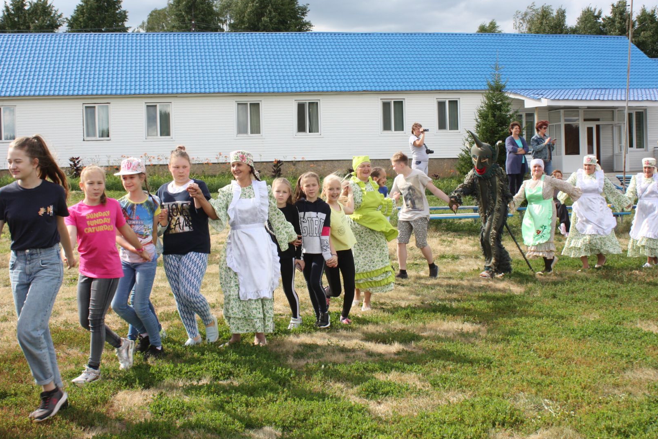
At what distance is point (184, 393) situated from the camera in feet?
16.7

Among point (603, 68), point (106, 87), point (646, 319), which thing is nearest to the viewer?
point (646, 319)

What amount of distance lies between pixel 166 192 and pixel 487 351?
329cm

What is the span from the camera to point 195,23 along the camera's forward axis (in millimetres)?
52594

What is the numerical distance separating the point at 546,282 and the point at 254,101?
1816 centimetres

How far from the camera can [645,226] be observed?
34.1 ft

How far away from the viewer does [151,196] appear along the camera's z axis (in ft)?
19.3

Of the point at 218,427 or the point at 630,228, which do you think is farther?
the point at 630,228

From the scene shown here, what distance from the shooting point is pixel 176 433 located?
4381 millimetres

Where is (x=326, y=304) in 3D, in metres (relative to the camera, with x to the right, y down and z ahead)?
(-0.03, 0.90, 6.98)

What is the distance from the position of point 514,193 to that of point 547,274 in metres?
5.12

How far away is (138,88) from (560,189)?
1902 centimetres

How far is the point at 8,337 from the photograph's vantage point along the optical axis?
6.60 metres

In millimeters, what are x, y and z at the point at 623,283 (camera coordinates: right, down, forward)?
(4056, 875, 9000)

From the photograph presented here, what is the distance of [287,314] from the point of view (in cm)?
769

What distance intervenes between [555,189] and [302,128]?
1694 cm

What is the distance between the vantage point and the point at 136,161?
19.0 ft

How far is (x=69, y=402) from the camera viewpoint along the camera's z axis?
15.9 ft

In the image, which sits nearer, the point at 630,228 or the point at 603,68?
the point at 630,228

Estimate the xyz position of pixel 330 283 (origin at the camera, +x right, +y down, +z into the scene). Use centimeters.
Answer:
(2, 73, 750)

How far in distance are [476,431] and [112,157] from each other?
892 inches

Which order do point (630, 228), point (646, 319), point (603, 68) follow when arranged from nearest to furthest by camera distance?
point (646, 319) < point (630, 228) < point (603, 68)

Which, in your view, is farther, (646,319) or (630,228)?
(630,228)
